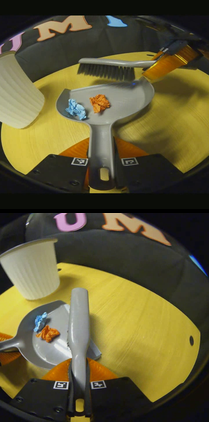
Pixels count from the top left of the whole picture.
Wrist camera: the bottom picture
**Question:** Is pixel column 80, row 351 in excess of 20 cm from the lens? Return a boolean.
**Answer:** False

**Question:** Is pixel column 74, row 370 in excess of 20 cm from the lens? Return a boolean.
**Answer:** False

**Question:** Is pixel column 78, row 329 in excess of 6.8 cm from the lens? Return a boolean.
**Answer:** True

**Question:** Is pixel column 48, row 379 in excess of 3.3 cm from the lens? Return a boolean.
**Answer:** True

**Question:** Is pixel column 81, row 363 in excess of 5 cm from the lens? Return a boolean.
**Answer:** True

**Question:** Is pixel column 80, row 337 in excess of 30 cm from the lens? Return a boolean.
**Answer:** False

